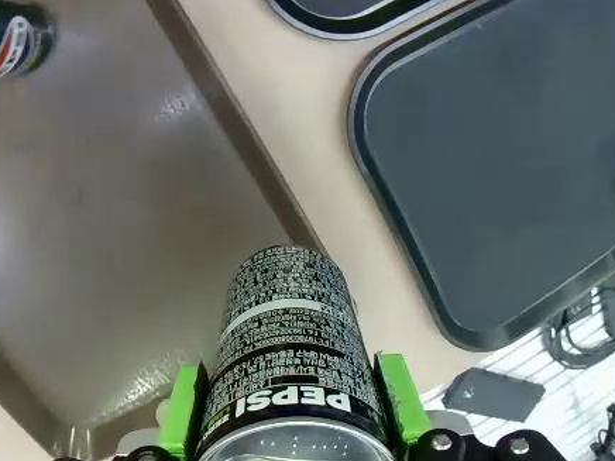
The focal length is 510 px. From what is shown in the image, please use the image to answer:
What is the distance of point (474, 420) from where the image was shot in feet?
2.112

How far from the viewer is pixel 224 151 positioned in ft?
1.079

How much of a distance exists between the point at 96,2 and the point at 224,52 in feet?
0.298

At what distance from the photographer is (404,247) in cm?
37.3

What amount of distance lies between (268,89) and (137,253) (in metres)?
0.144

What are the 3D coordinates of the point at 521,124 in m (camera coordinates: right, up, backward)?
(0.162, 0.079, -0.358)

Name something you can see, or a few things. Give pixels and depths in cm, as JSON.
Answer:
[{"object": "held can", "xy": [285, 326], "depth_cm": 13.8}]

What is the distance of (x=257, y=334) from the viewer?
0.137 m

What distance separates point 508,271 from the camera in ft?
1.309

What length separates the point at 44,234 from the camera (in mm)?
327

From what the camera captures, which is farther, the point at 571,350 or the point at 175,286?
the point at 571,350

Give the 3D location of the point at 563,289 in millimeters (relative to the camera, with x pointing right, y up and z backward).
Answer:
(229, -52, -416)

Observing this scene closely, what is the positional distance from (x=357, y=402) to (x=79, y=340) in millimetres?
310

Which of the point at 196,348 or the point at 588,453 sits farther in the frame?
the point at 588,453

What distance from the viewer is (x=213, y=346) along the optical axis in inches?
14.81

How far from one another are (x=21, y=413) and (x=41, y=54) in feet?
0.918

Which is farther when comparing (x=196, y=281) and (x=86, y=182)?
(x=196, y=281)

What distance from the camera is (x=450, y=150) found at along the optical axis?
1.167 feet
